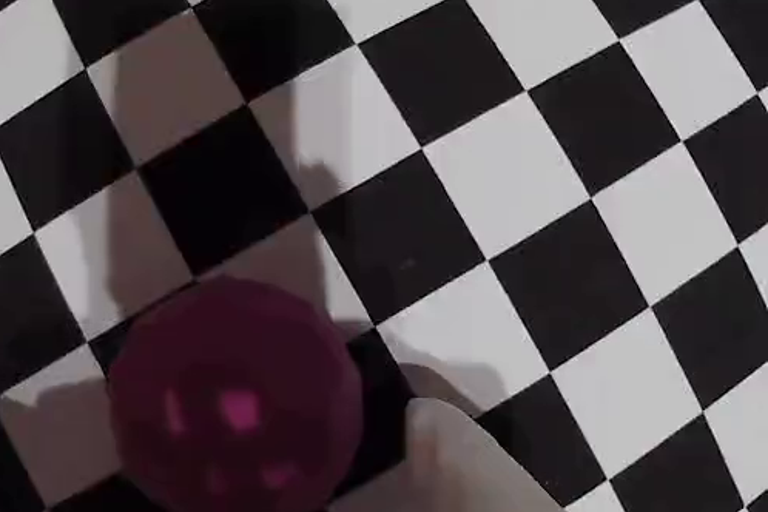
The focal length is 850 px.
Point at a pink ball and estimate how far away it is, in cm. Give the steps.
Location: (238, 417)
Opposite edges: (113, 404), (360, 404)
Size in pixels = 360 − 113 = 247 px
Actual size ≈ 3.2 cm
Depth = focal length × actual size / size in pixels = 850 × 3.2 / 247 = 11.0 cm
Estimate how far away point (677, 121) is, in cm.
13.2
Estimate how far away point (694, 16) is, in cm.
13.4
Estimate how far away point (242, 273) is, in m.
0.130
